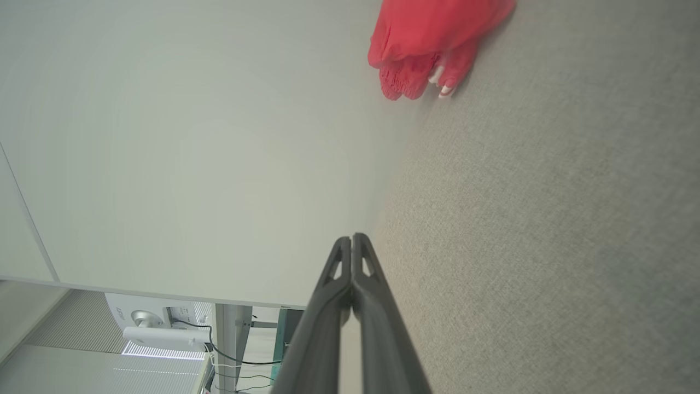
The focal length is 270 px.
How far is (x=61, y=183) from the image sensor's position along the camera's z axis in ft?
1.935

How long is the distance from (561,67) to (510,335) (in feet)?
0.508

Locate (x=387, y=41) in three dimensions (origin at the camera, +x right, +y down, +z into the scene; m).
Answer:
(0.039, -0.179, 0.270)

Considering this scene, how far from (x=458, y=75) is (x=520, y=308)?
0.645 feet

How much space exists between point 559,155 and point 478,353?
0.424 feet

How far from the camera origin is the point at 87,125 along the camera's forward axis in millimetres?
525

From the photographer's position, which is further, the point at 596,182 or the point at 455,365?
the point at 455,365

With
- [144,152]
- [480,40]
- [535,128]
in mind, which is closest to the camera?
[535,128]

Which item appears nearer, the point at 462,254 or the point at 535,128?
the point at 535,128

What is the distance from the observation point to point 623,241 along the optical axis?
0.108m

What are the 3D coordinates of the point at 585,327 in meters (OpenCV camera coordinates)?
(0.106, 0.049, 0.117)

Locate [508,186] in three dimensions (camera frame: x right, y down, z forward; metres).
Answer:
(0.102, -0.021, 0.170)

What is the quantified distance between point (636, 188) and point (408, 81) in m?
0.232

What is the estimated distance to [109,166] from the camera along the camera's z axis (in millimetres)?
574

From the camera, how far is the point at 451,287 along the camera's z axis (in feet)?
0.689

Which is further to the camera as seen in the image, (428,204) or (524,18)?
(428,204)

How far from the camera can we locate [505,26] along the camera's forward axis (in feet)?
0.654

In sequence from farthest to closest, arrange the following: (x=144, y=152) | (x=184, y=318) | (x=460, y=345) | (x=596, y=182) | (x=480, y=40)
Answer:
(x=184, y=318) > (x=144, y=152) > (x=480, y=40) > (x=460, y=345) > (x=596, y=182)

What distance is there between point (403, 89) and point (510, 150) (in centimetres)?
16.5

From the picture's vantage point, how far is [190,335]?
1.231 metres

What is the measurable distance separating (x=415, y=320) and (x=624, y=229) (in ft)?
0.593

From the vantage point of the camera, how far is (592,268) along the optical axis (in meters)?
0.118

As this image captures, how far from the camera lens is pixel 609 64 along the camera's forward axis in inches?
4.79
